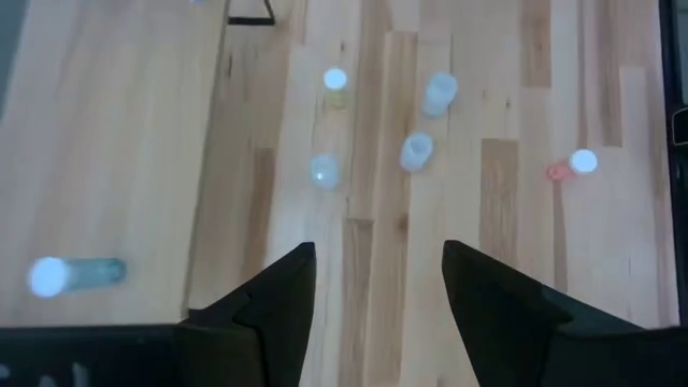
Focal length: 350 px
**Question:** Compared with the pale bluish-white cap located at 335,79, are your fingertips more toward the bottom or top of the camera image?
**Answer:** Bottom.

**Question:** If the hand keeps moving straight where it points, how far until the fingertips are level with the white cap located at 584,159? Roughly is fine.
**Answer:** 27 centimeters.

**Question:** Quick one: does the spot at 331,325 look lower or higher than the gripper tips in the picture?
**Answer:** Lower.

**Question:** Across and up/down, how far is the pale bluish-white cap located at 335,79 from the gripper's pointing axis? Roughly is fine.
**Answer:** 2 centimeters to the left, 5 centimeters up.

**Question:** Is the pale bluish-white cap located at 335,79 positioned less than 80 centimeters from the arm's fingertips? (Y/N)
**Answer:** Y.

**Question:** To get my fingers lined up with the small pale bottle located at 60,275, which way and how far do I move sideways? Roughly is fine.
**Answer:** 21 centimeters to the left.

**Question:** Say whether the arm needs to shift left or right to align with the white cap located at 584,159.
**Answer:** Right.

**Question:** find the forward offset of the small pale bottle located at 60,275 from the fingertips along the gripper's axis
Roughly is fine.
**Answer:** 11 centimeters.

